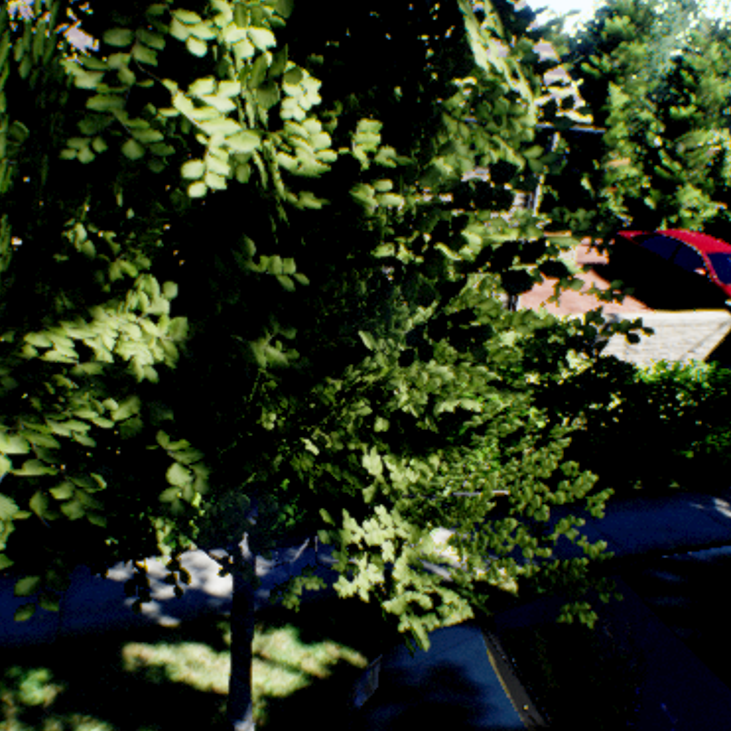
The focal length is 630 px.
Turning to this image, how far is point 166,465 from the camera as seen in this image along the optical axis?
3.24m

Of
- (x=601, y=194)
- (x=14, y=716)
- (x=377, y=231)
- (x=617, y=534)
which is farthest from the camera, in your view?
(x=601, y=194)

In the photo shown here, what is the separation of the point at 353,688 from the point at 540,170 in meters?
3.56

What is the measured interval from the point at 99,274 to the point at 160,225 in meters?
0.26

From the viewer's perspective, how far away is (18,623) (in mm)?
5506

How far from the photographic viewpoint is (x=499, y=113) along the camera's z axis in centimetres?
213

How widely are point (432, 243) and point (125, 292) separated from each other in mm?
1089

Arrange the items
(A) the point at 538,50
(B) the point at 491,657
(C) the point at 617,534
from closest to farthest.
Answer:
(B) the point at 491,657, (C) the point at 617,534, (A) the point at 538,50

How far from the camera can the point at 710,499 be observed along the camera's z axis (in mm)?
9018

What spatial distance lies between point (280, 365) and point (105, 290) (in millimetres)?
619

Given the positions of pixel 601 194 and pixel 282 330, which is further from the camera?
pixel 601 194

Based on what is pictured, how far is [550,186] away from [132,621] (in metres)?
34.4

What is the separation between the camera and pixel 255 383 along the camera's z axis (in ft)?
10.8

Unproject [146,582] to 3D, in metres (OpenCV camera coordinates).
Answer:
(-0.89, 0.88, 2.44)

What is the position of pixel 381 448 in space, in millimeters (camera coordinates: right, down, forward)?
(81, 482, 3590)

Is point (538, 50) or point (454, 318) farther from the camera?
point (538, 50)

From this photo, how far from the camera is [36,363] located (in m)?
1.95

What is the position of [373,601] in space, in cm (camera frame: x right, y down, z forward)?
(7, 241, 625)

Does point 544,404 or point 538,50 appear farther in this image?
point 538,50

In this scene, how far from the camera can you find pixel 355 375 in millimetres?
3055

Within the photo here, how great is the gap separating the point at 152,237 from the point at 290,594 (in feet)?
6.85

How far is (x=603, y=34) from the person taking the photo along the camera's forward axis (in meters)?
32.1

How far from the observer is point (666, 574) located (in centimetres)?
451
